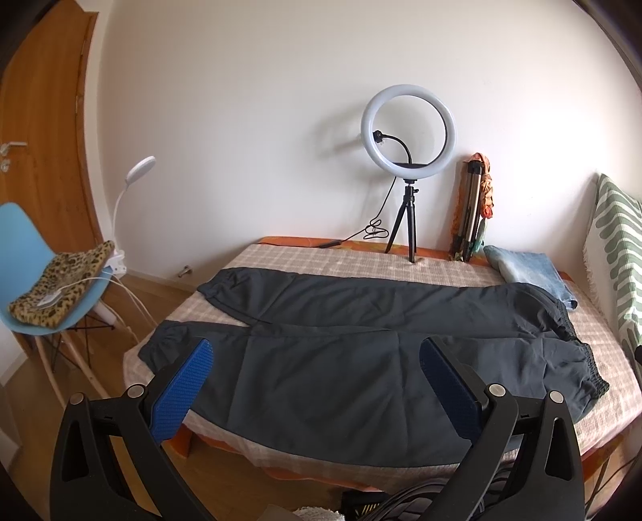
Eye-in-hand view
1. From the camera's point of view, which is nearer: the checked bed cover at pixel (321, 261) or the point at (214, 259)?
The checked bed cover at pixel (321, 261)
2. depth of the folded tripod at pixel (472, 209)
Roughly 563 millimetres
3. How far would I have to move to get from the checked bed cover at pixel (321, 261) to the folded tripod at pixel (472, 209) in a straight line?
Roughly 442 millimetres
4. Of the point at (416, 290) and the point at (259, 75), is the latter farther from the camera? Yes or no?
Yes
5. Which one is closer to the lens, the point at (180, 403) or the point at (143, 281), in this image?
The point at (180, 403)
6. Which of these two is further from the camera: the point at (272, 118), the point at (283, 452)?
The point at (272, 118)
